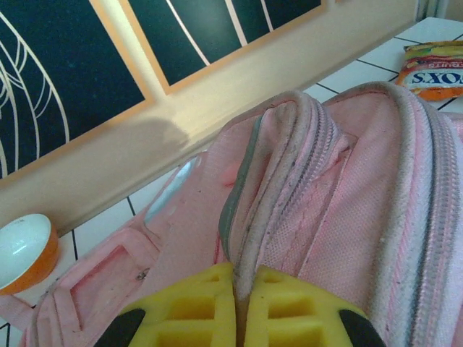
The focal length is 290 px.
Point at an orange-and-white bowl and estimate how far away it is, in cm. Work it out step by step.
Pixel: (30, 252)
Edge pixels: (29, 215), (29, 287)
Span in the image = 287 − 215 = 72 px
True span ≈ 10.5 cm
Depth = focal length × true span / span in the image = 290 × 10.5 / 72 = 42.3 cm
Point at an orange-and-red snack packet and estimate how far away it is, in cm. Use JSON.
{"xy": [431, 72], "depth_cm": 41.8}
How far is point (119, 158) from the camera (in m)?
0.469
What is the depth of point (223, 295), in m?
0.071
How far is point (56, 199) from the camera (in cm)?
45.4
